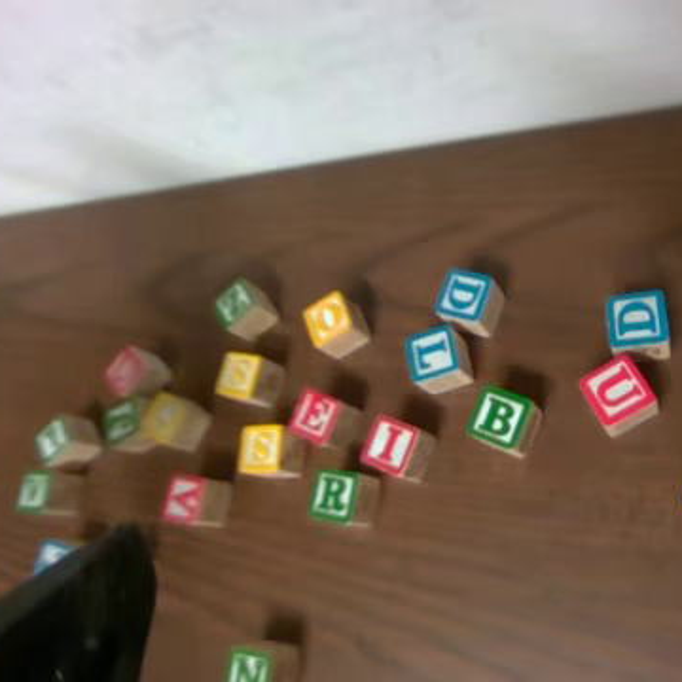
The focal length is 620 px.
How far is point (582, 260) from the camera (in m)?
0.386
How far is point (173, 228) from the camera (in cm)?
54.1
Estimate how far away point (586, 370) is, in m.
0.363
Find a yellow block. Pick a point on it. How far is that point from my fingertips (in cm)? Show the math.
Where the fingertips would meet: pixel (420, 564), depth ~ 9.5 cm
Yellow block: pixel (241, 362), depth ~ 42.4 cm
Forward = object depth - fingertip depth = 42.4 - 9.5 = 32.9 cm
Right of the fingertips ~ -12.4 cm
Down from the fingertips ~ -1.8 cm
Distance = sqrt(forward**2 + right**2 + down**2) = sqrt(32.9**2 + (-12.4)**2 + (-1.8)**2) = 35.2 cm
